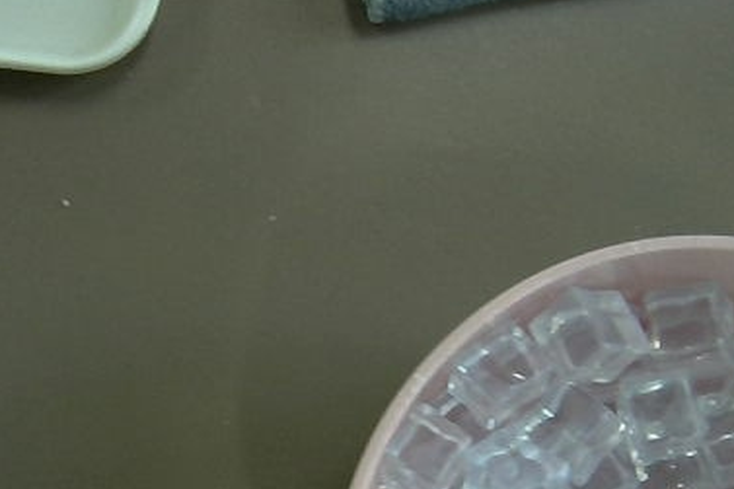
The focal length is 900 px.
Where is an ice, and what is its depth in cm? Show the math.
Position in the image: (588, 330)
Edge pixels: (559, 361), (626, 304)
Span in the image = √((626 - 559)² + (361 - 304)²) = 88 px
Physical span ≈ 2.5 cm
Distance from the camera = focal length · physical span / span in the image = 900 · 2.5 / 88 = 25.6 cm
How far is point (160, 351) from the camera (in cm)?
32.8
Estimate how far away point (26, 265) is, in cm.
32.7
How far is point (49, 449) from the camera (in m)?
0.325
